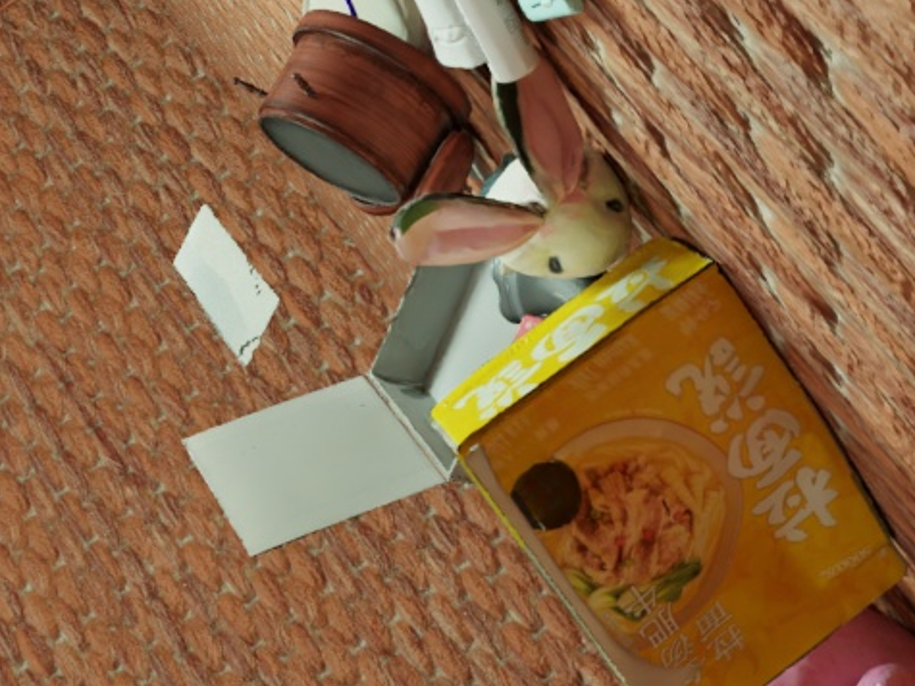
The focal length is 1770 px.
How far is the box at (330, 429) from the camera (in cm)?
135.7
